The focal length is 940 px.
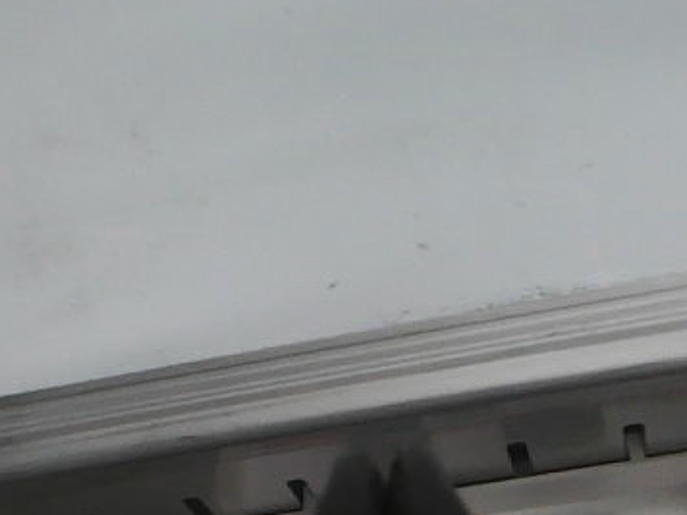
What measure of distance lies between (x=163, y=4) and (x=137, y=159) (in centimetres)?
3.6

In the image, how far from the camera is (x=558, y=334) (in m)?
0.204

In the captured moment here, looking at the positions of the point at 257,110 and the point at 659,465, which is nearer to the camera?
the point at 257,110

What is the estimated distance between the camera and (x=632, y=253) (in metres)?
0.202

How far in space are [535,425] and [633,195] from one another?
5.49 inches

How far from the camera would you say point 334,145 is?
21.6 centimetres

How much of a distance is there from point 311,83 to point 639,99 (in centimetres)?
7.3

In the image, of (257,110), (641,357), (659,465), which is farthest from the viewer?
(659,465)

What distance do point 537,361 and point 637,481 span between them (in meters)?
0.161

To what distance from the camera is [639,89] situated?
0.665 feet

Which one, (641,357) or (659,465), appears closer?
(641,357)

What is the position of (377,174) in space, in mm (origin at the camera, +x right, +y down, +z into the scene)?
(8, -19, 214)

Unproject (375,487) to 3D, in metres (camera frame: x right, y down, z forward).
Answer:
(0.003, 0.025, 0.102)

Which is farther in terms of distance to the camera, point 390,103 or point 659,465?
point 659,465

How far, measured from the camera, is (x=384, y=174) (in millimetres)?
214

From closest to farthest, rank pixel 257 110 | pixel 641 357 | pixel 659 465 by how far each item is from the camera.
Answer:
1. pixel 641 357
2. pixel 257 110
3. pixel 659 465

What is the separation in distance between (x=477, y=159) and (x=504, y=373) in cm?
4.8

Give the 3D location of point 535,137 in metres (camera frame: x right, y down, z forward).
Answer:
(0.042, -0.026, 0.207)

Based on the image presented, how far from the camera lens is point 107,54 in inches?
8.94

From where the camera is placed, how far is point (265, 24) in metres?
0.220

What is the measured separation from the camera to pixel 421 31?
21.3 centimetres

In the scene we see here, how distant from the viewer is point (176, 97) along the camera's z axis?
0.224 meters

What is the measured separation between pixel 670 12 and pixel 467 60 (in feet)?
0.145
